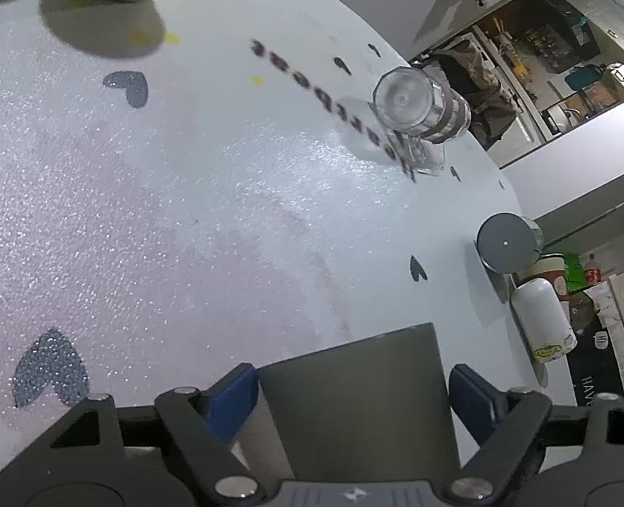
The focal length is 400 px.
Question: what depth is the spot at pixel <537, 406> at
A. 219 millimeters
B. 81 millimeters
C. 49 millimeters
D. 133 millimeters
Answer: B

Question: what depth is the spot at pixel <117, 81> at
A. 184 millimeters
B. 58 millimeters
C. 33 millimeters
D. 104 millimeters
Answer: A

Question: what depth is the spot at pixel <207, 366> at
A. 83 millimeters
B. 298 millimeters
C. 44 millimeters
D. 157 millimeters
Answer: D

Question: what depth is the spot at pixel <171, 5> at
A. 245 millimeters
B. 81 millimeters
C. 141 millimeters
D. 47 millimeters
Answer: A

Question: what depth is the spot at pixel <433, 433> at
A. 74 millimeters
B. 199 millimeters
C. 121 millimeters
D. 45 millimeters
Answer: C

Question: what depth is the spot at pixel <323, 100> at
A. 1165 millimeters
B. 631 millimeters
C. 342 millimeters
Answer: C

